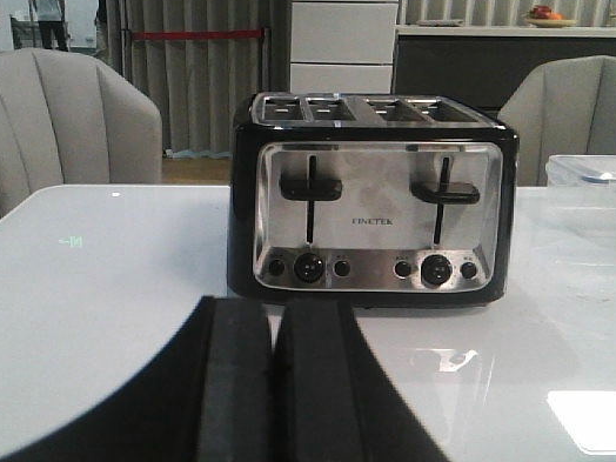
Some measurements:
(1) Tell me if the toaster would slide into a 0.5 metres opening without touching the sides.
Solution: Yes
